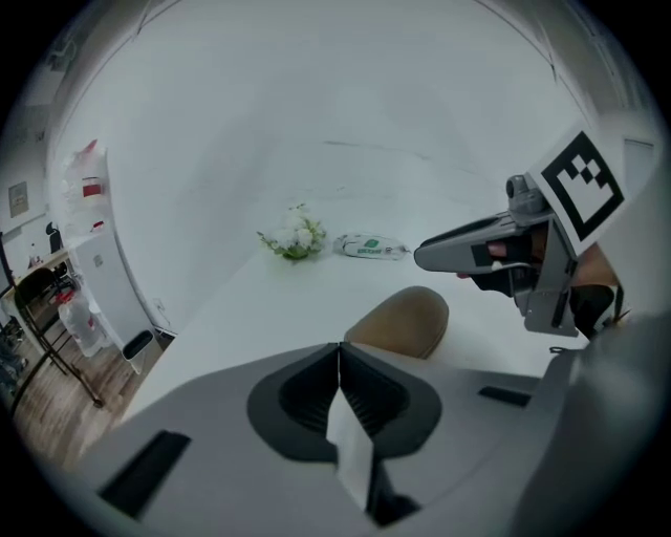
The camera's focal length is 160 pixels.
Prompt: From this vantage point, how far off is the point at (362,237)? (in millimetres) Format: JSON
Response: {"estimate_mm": 415}

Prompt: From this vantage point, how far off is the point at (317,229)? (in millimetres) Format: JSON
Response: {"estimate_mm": 361}

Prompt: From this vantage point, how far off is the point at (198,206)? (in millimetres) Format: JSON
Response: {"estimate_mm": 436}

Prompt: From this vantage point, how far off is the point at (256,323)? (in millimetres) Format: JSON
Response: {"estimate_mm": 197}

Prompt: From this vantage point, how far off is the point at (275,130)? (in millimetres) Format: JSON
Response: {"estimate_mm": 357}

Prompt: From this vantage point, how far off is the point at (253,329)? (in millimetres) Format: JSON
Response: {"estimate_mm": 187}

